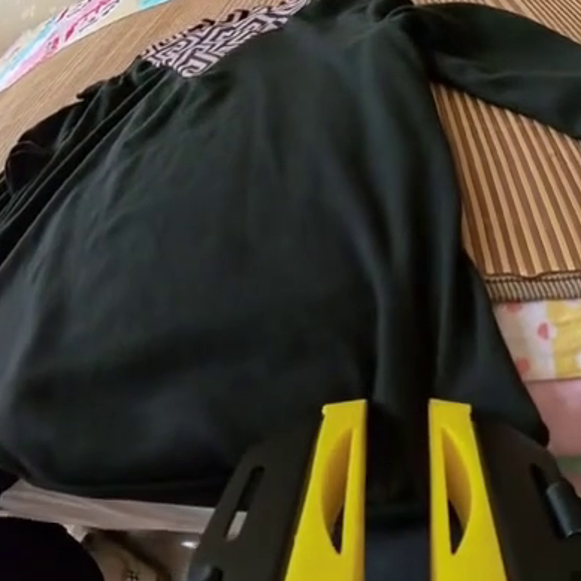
For the surface at (432, 293) versus the surface at (309, 179), closer to the camera is the surface at (432, 293).
By my estimate, the surface at (580, 417) is 176 mm from the camera.
In this image, the depth of the surface at (259, 197) is roughly 293 mm.
Measured from the camera, the surface at (427, 293) is 212 mm away.
The z-distance from the camera to the surface at (327, 181) is 282 mm.
As the crow flies, the surface at (51, 309) to the surface at (432, 293) is 267 mm.
A string stretched from the surface at (427, 293) to the surface at (580, 417) would measure 106 mm.
The surface at (51, 309) sits 301 mm from the camera.
